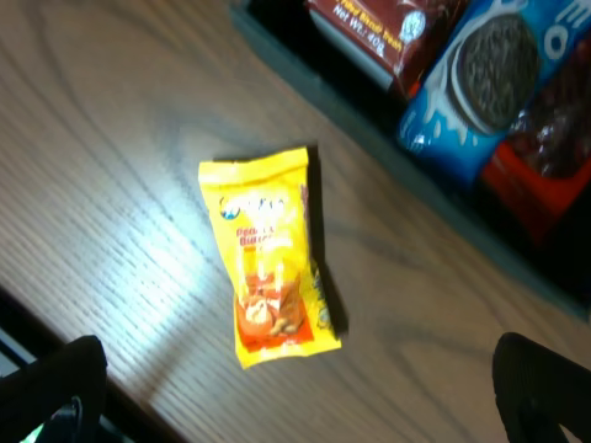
With respect to the gripper tips, the lateral displacement of the yellow packet seen at x=271, y=257 is 1.4 cm to the left.
By my estimate, the yellow packet seen at x=271, y=257 is 22.9 cm from the camera.
